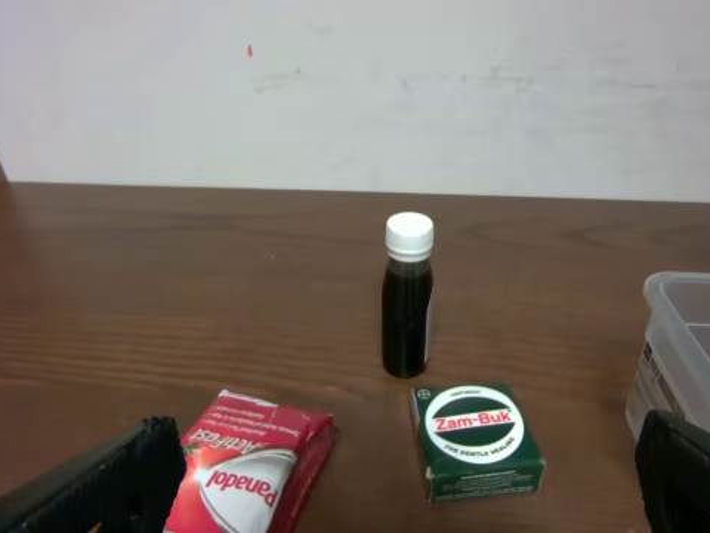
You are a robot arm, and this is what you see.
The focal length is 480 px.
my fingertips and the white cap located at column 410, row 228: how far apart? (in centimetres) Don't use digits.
Twenty centimetres.

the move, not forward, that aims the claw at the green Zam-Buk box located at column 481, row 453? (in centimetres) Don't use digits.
Five centimetres right / thirteen centimetres down.

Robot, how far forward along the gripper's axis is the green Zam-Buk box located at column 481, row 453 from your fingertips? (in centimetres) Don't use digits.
Twelve centimetres.

